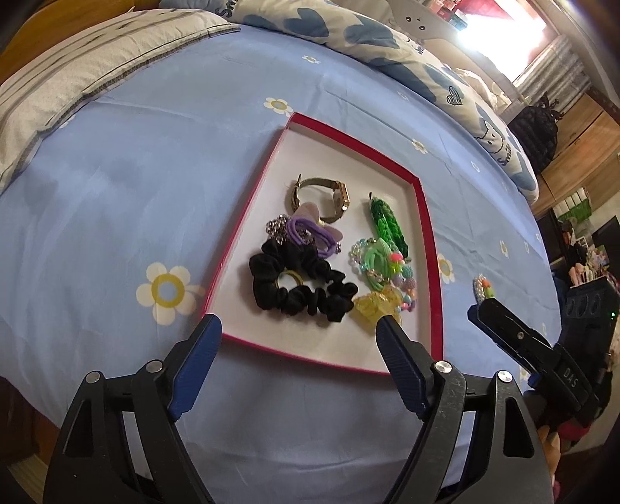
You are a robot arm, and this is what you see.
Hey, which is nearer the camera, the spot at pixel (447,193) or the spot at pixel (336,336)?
spot at pixel (336,336)
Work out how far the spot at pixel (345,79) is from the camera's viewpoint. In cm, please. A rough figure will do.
46
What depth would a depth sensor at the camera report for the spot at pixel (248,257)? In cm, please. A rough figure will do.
19
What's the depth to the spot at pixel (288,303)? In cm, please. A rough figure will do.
17
